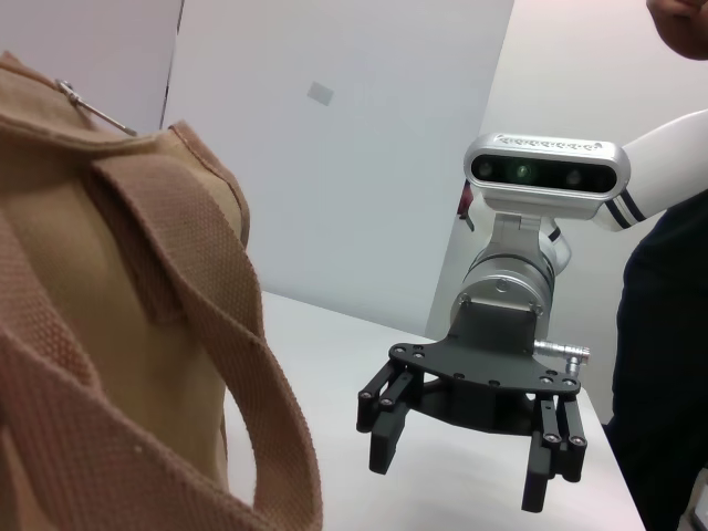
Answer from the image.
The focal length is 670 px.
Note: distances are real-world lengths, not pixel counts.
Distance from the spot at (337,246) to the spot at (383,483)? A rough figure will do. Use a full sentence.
Going straight from the spot at (383,483) to the spot at (337,246) covers 49 cm.
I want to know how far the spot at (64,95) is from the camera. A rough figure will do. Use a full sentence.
Along the camera's viewing axis, the spot at (64,95) is 25 cm out.
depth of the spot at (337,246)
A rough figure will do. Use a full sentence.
Seen from the camera, the spot at (337,246) lies at a depth of 93 cm.
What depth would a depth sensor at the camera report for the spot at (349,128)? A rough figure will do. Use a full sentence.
Relative to the camera, the spot at (349,128) sits at a depth of 89 cm.
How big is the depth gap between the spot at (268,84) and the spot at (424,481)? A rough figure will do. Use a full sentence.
The spot at (268,84) is more remote from the camera than the spot at (424,481) by 40 cm.
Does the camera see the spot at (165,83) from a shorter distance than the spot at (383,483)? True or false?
False
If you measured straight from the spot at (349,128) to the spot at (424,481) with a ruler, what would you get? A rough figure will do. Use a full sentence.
A straight line from the spot at (349,128) to the spot at (424,481) would be 53 cm long.
